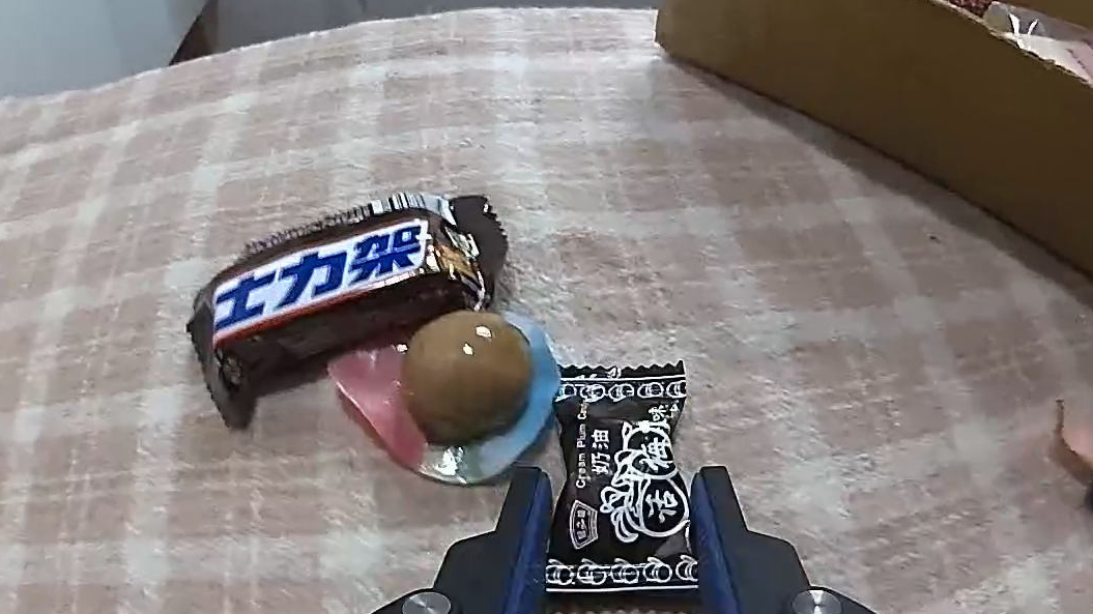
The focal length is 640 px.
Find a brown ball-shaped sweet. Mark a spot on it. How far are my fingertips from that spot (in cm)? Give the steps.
Where the fingertips would meet: at (620, 489), depth ≈ 13.1 cm
Brown ball-shaped sweet: at (468, 366), depth ≈ 12.1 cm
Forward = object depth − fingertip depth = 12.1 − 13.1 = -1.0 cm
Right of the fingertips ≈ -2.9 cm
Down from the fingertips ≈ -2.7 cm
Straight-line distance = √(forward² + right² + down²) = √((-1.0)² + (-2.9)² + (-2.7)²) = 4.1 cm
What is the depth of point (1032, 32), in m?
0.19
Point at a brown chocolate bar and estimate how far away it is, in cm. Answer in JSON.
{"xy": [353, 276], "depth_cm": 12.7}
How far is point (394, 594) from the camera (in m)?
0.11
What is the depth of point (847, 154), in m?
0.19
